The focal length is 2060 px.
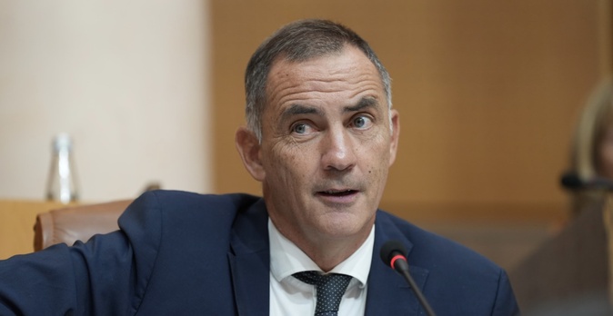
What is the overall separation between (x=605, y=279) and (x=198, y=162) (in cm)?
443

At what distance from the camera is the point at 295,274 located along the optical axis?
6254 mm

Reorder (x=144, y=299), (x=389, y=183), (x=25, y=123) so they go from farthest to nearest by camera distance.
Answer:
(x=389, y=183), (x=25, y=123), (x=144, y=299)

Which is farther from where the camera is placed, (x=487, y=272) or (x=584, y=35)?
(x=584, y=35)

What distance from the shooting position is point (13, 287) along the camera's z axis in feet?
17.7

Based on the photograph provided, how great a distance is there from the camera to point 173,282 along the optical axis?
5977 mm

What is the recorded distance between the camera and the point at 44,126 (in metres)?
10.4

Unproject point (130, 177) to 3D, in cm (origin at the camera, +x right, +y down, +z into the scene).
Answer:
(-92, 10, 1080)

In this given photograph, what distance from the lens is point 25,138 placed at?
1044 centimetres

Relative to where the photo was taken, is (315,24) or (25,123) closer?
(315,24)

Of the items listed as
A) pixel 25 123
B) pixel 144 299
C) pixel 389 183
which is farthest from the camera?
pixel 389 183

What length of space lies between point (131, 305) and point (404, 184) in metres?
11.7

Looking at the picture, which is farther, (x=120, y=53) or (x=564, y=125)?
(x=564, y=125)

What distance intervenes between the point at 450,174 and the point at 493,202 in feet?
1.51

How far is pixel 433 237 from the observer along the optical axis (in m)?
6.76

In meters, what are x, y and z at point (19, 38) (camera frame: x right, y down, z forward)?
(-1.45, -0.60, 10.41)

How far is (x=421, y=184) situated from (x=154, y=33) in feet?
22.7

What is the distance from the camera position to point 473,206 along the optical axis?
57.8 ft

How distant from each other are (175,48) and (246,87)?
4645mm

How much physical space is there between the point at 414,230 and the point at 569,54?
11270 mm

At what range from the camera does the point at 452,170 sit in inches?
692

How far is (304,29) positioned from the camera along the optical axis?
6297 millimetres

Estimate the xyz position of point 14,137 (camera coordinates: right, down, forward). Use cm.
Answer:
(-147, -10, 1040)
